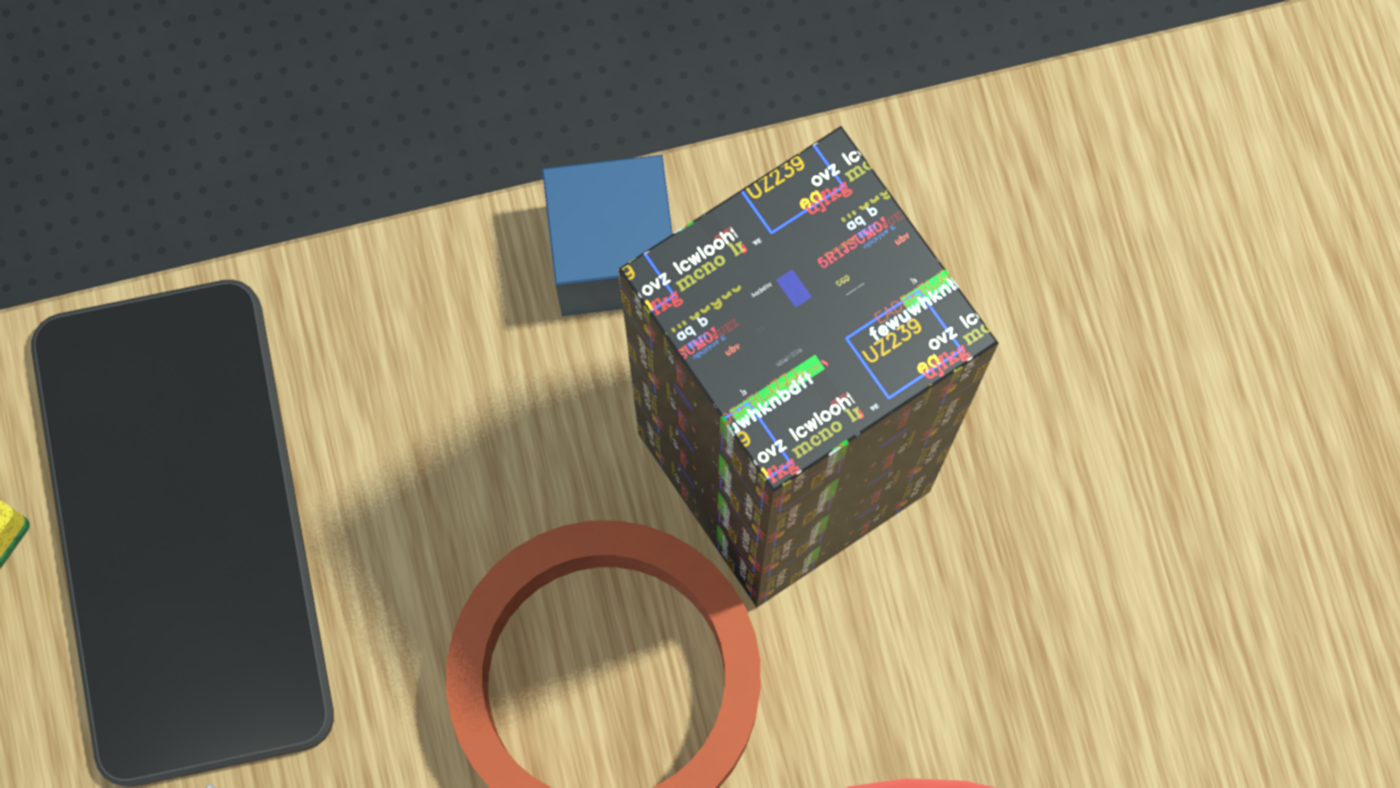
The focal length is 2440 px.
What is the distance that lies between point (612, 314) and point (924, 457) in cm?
14.4

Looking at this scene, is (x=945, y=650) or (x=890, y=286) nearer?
(x=890, y=286)

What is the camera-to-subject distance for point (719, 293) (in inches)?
24.19

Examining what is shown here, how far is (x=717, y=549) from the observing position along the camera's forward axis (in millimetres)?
792

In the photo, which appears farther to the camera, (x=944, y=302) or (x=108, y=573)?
(x=108, y=573)

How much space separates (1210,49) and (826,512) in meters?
0.250

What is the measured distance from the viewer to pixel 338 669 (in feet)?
2.580

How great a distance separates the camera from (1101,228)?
821 mm

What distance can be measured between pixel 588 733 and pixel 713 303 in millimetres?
217

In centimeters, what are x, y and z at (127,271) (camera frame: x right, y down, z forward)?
(-36.2, -7.7, 154.6)

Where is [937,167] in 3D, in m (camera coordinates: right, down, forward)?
(0.080, -0.077, 0.826)

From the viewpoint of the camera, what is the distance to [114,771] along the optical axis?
2.529 feet

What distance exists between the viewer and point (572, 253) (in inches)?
30.63

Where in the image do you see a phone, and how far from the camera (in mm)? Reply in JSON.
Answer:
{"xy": [180, 534], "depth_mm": 788}

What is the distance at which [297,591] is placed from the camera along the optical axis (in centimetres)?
78.4

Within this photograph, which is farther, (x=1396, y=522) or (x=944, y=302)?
(x=1396, y=522)

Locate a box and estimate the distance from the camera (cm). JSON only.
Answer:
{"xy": [799, 363], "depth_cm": 61.0}

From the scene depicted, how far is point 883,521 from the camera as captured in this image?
31.18 inches

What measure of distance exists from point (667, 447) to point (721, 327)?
14.2 cm
